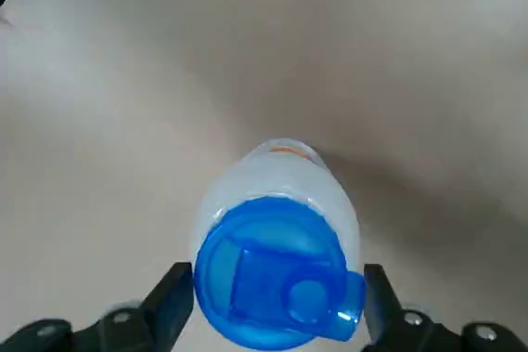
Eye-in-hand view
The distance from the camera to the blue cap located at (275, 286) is 13.3 centimetres.
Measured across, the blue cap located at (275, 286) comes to 5.9 centimetres.
